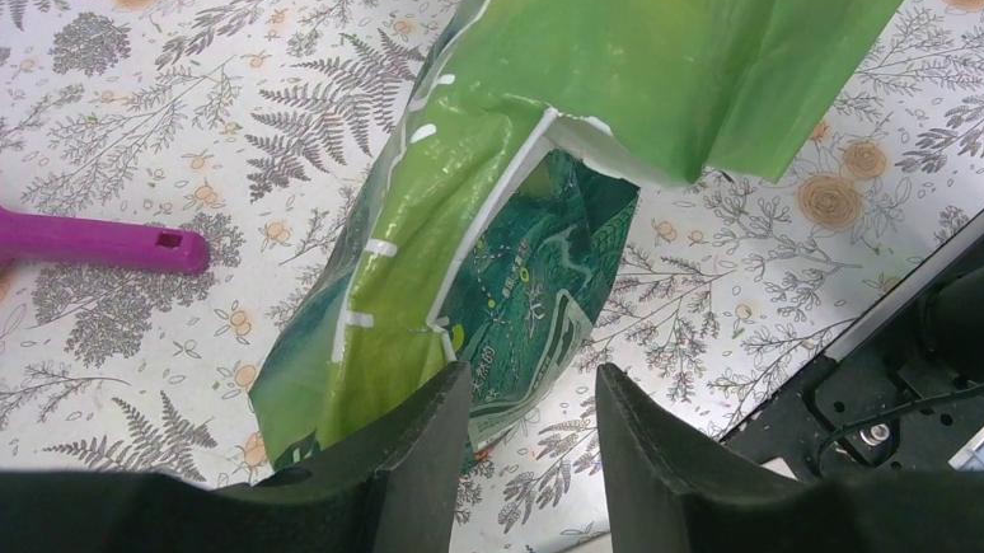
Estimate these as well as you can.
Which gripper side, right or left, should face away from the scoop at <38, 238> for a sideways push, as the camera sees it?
Right.
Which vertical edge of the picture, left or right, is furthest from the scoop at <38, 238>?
Right.
